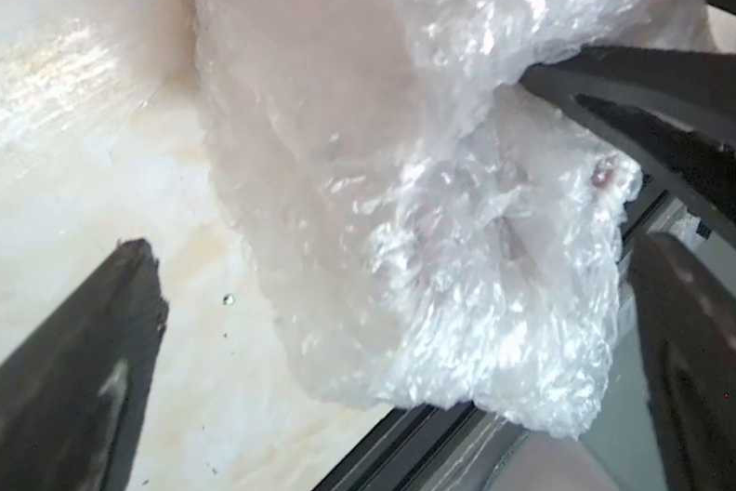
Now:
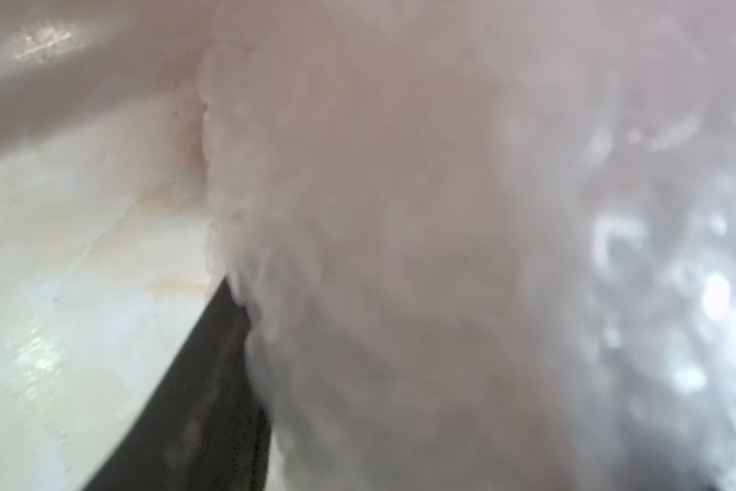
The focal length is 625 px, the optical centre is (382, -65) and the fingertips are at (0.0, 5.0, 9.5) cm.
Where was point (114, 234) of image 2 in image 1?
[147, 107]
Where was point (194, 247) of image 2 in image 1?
[202, 120]
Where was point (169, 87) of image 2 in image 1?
out of view
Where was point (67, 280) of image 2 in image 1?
[117, 140]
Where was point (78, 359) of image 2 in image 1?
[128, 205]
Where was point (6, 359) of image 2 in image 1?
[80, 198]
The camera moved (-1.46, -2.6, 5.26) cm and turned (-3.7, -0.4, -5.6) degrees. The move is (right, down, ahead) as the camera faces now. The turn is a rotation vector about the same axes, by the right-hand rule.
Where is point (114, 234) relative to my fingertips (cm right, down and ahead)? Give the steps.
In image 1: (147, 107)
Lens distortion: small
With the camera's turn undone = (147, 107) rotated by (3.7, 0.4, 5.6) degrees = (142, 41)
Parallax in y = 41 - 234 = -193 px
Pixels from centre = 41 - (-65) = 106 px
Depth = (focal length * move down - pixels from centre * move ahead) / parallax = (625 * (-2.6) - 106 * 5.26) / (-193) = (-1625 - 557.56) / (-193) = -2182.56 / (-193) = 11.3 cm
Right of the camera: about -4.9 cm
Down from the camera: about 5.1 cm
Offset = (right, down, depth) - fingertips = (-4.9, 5.1, 11.3) - (0.0, 5.0, 9.5) = (-4.9, 0.1, 1.8) cm
Is that point where the fingertips would close? no
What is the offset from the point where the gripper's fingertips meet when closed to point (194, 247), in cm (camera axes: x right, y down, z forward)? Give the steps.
In image 1: (202, 120)
Lens distortion: small
With the camera's turn undone = (202, 120) rotated by (3.7, 0.4, 5.6) degrees = (195, 59)
Parallax in y = 59 - 247 = -188 px
Pixels from centre = 59 - (-65) = 124 px
Depth = (focal length * move down - pixels from centre * move ahead) / parallax = (625 * (-2.6) - 124 * 5.26) / (-188) = (-1625 - 652.24) / (-188) = -2277.24 / (-188) = 12.1 cm
Right of the camera: about -3.7 cm
Down from the camera: about 5.7 cm
Offset = (right, down, depth) - fingertips = (-3.7, 5.7, 12.1) - (0.0, 5.0, 9.5) = (-3.7, 0.7, 2.6) cm
Is that point where the fingertips would close? no
